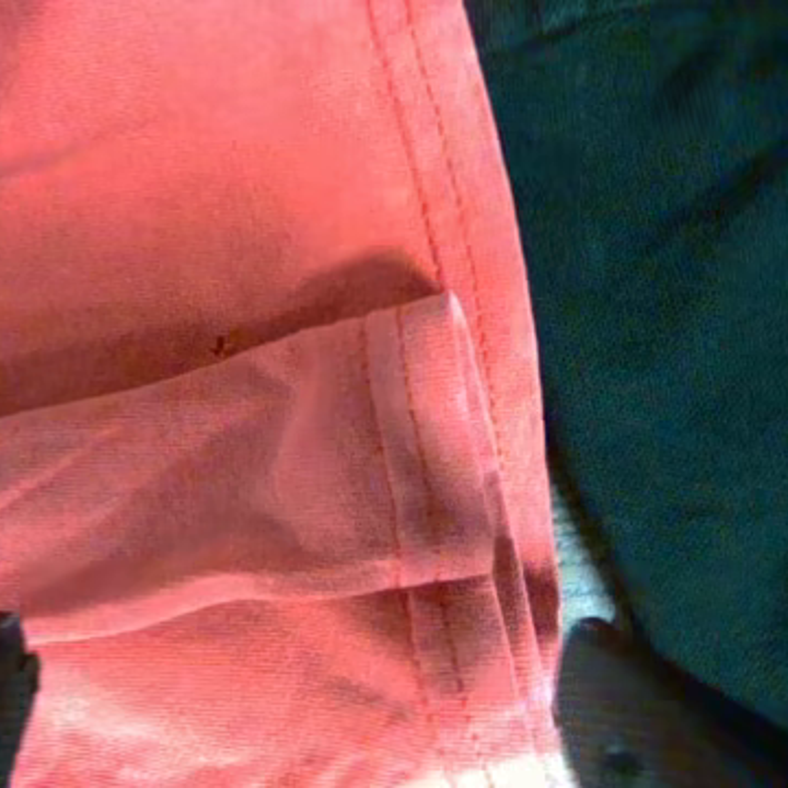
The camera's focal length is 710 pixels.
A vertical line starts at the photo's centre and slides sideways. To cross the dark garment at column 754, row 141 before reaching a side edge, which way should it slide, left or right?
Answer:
right
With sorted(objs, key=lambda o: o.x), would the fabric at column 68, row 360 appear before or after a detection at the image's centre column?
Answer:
before
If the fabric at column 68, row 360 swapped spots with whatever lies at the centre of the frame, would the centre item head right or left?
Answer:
left
